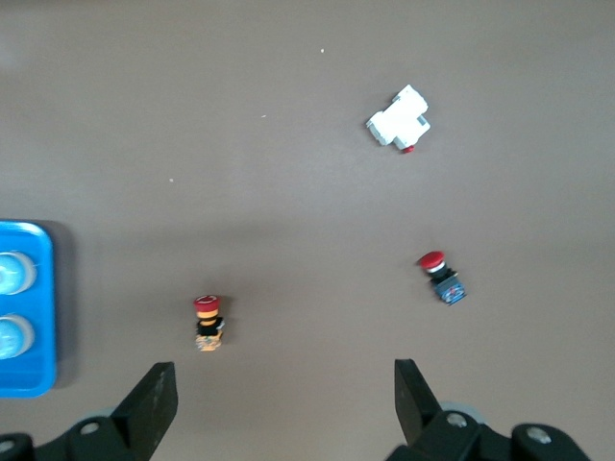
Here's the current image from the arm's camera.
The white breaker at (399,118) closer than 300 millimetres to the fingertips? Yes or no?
No.
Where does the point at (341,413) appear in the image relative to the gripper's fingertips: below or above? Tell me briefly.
In the image, the point at (341,413) is below the gripper's fingertips.
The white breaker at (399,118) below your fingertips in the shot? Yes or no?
No.
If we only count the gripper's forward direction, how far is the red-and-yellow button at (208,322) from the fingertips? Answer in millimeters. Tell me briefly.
Close to 375 millimetres.
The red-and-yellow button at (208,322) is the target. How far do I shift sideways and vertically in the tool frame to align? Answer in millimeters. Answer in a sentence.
It's 136 millimetres to the left and 118 millimetres down.
